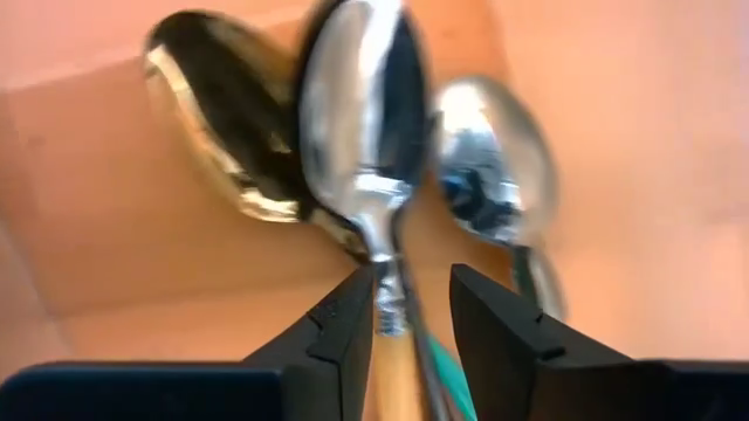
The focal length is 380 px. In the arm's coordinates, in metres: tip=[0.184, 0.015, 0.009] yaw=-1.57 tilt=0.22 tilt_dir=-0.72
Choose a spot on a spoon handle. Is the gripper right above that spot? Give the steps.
Spoon handle: at (387, 306)
Where the gripper would land: (412, 280)
Error right in the image ≈ -0.008 m
Error up in the image ≈ -0.006 m
Image right, in the arm's axes = (cos(yaw), sin(yaw)) = (cos(-1.57), sin(-1.57)) = (0.001, -1.000)
Image up, in the arm's axes = (-sin(yaw), cos(yaw)) = (1.000, 0.001)
Move = error right * image right + error up * image up = -0.008 * (0.001, -1.000) + (-0.006) * (1.000, 0.001) = (-0.006, 0.008) m
Target = tip + move = (0.184, 0.015) + (-0.006, 0.008) = (0.178, 0.023) m
Distance to move = sqrt((-0.006)^2 + 0.008^2) = 0.010 m
Lined up (within 0.02 m)? 0.010 < 0.02, so yes
